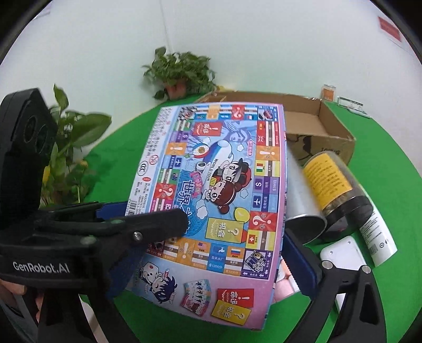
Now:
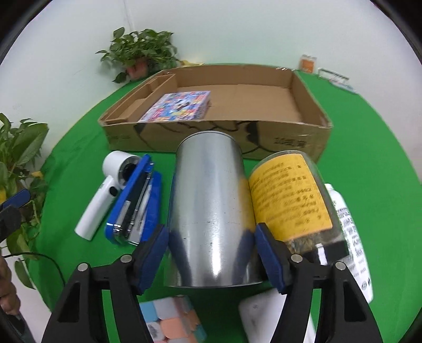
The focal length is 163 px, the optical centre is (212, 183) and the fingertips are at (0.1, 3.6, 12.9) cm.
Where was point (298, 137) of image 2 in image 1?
[335, 147]
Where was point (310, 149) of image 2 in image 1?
[343, 156]
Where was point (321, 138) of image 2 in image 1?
[349, 148]
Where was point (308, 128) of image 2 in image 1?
[340, 141]
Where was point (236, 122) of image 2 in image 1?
[297, 135]
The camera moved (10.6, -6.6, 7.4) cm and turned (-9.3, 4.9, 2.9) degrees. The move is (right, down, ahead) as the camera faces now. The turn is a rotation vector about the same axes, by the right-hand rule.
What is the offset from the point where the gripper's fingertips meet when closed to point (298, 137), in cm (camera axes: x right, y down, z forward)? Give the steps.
Same point in image 1: (335, 147)
Lens distortion: too large to triangulate
Depth by eye ≈ 18.3 cm
Right of the camera ≈ 11.2 cm
Down from the camera ≈ -6.0 cm
Offset = (right, down, depth) - fingertips = (11.2, -6.0, 18.3) - (0.1, 3.6, 12.9) = (11.1, -9.6, 5.4) cm
Would the fingertips close on that exact spot? no
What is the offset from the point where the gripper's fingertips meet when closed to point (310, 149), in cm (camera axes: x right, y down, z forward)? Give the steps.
Same point in image 1: (343, 156)
Lens distortion: too large to triangulate
Depth by eye ≈ 19.1 cm
Right of the camera ≈ 13.5 cm
Down from the camera ≈ -4.6 cm
Offset = (right, down, depth) - fingertips = (13.5, -4.6, 19.1) - (0.1, 3.6, 12.9) = (13.4, -8.2, 6.2) cm
Would the fingertips close on that exact spot? no
